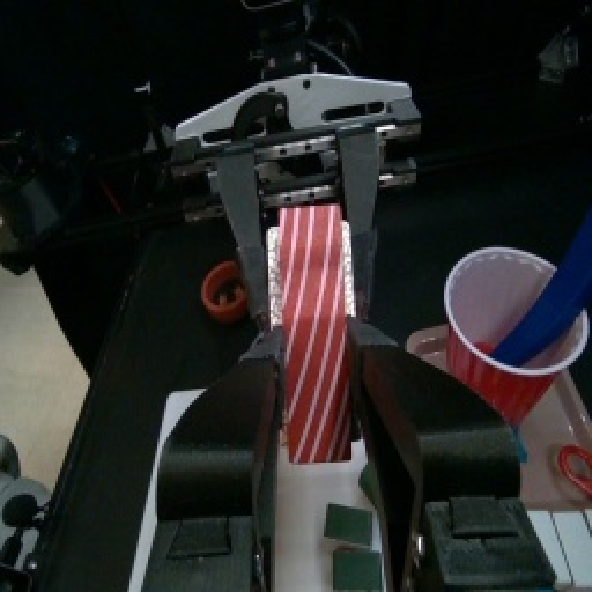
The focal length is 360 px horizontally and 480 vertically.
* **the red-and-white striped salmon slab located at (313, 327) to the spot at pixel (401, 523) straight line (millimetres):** 58
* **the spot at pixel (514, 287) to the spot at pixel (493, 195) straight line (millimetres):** 248
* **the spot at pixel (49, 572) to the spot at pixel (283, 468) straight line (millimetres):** 230
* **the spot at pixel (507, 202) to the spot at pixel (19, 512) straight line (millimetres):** 638
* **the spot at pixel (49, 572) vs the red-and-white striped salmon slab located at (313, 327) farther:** spot at pixel (49, 572)
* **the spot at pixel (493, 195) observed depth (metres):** 0.511
